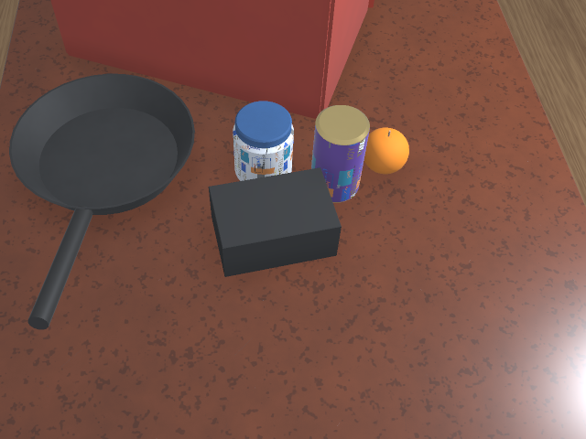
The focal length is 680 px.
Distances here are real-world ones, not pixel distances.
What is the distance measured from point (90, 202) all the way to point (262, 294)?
0.858 feet

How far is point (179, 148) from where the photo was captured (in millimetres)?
931

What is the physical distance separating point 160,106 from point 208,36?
0.397 feet

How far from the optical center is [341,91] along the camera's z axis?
3.354 ft

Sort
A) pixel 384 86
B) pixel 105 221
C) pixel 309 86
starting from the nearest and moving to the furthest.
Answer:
pixel 105 221 → pixel 309 86 → pixel 384 86

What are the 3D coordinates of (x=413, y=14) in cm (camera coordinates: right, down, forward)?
(20.2, -34.4, 113.7)

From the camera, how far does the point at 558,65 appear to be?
227.6 centimetres

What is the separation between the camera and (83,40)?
101.1 cm

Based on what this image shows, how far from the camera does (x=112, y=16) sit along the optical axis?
0.954 metres

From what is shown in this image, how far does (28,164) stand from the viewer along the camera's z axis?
2.931 feet

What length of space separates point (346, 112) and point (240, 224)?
190mm

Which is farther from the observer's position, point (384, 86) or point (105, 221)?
point (384, 86)

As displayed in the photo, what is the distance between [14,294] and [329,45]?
1.633 ft

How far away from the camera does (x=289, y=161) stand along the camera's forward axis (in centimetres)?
88.6

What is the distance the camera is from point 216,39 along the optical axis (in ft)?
3.041

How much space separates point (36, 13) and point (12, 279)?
1.662ft

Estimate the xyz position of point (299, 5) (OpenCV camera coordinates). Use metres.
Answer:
(0.008, -0.265, 0.840)

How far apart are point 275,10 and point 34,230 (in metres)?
0.413

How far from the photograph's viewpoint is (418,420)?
0.733 metres

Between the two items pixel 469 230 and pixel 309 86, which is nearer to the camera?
pixel 469 230

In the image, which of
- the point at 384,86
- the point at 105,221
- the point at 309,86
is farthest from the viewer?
the point at 384,86

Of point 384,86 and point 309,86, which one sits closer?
point 309,86

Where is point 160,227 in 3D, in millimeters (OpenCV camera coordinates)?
(-169, 10, 867)
